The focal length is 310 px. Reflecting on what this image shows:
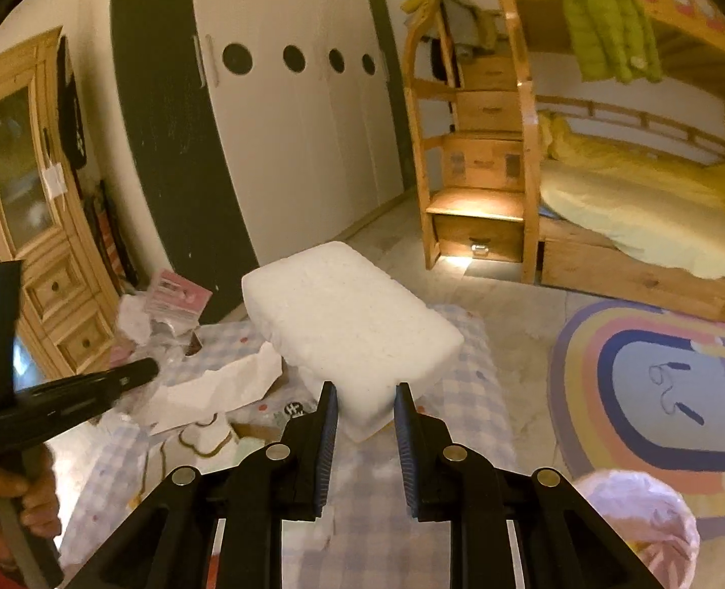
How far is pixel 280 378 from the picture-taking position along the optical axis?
1.105ft

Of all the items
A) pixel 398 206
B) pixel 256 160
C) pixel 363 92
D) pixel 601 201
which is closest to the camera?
pixel 601 201

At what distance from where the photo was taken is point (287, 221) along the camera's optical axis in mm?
1458

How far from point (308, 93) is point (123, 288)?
52.06 inches

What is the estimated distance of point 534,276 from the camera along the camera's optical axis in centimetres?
115.4

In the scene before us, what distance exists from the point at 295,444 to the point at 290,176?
4.958 feet

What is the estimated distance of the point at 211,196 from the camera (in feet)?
3.545

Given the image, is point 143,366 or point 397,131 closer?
point 143,366

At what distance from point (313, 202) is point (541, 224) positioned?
1.111 m

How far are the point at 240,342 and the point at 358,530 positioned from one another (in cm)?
30.6

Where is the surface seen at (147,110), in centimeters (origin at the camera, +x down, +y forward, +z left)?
(-66.1, 75.1, 74.3)

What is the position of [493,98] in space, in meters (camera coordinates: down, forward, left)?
(-1.116, 1.394, -0.726)

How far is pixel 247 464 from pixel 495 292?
1.217m

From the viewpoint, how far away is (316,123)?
1.490m

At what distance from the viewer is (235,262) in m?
1.239

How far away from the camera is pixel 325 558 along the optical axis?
0.160 m

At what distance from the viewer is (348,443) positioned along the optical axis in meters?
0.248

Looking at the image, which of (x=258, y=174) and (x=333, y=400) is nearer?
(x=333, y=400)

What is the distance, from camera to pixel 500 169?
129.5 cm

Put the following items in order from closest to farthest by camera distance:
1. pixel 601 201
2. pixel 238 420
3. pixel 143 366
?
pixel 143 366 < pixel 238 420 < pixel 601 201

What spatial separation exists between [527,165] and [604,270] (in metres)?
0.489

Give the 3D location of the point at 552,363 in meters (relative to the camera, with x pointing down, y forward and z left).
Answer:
(0.194, 0.786, -0.563)

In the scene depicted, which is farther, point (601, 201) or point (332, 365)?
point (601, 201)
